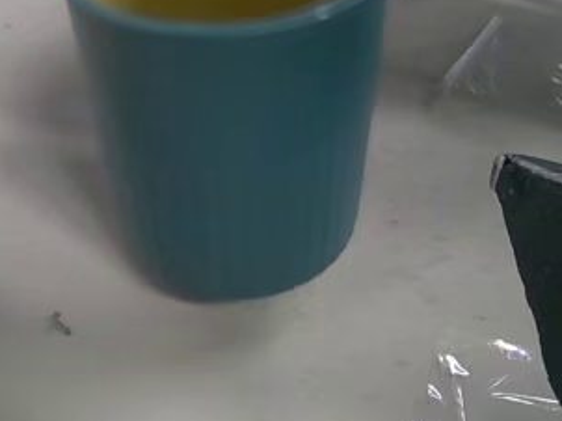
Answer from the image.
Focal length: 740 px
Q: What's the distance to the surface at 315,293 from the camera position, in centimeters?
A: Estimated at 23.0 cm.
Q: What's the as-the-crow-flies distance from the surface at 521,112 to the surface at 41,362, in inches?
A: Approximately 7.5 in.
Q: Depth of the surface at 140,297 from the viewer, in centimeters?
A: 22.1 cm from the camera.
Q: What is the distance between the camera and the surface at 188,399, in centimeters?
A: Approximately 20.7 cm.
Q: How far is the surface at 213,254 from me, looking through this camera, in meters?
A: Approximately 0.206 m.
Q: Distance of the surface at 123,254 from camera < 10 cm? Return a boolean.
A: false
